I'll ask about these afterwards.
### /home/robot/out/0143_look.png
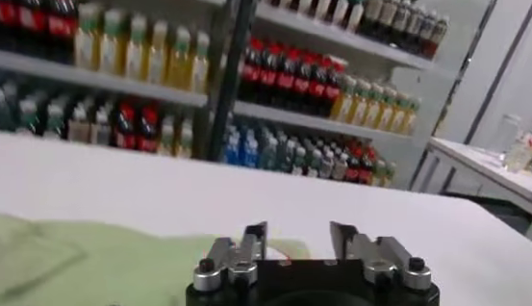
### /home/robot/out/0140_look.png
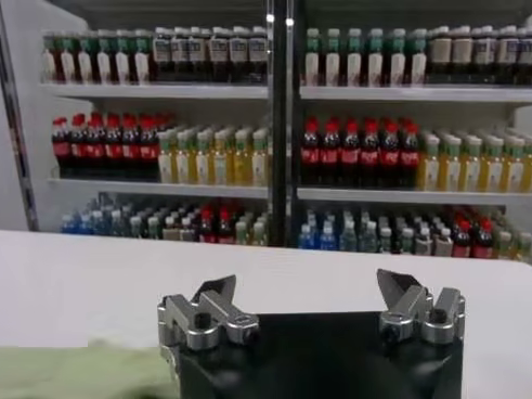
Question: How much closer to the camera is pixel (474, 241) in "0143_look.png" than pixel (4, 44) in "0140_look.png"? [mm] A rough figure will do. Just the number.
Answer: 846

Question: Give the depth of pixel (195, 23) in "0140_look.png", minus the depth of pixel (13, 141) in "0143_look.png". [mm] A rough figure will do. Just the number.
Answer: 1135

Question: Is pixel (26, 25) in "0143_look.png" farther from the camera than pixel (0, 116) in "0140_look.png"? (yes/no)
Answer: No

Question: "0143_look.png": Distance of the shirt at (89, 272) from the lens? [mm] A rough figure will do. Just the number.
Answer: 271

